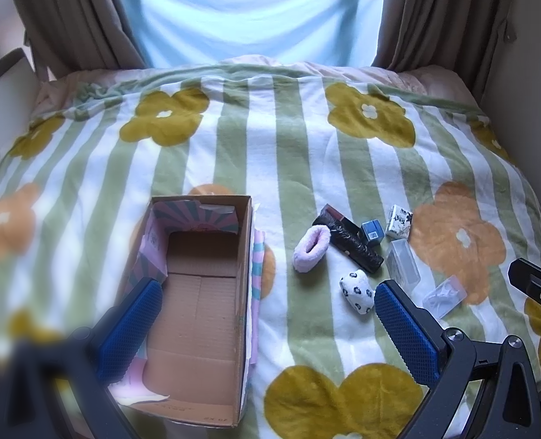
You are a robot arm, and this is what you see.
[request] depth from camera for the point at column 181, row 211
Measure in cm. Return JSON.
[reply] {"value_cm": 39.8}
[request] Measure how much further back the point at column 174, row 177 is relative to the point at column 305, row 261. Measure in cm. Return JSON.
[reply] {"value_cm": 10.6}
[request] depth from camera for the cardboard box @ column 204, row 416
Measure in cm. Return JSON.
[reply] {"value_cm": 23.4}
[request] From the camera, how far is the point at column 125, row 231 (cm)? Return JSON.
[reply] {"value_cm": 43.6}
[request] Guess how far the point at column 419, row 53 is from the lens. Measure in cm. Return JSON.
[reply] {"value_cm": 70.0}
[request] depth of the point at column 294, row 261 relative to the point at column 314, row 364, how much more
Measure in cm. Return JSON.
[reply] {"value_cm": 7.4}
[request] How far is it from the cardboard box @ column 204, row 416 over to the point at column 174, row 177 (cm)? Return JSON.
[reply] {"value_cm": 44.5}
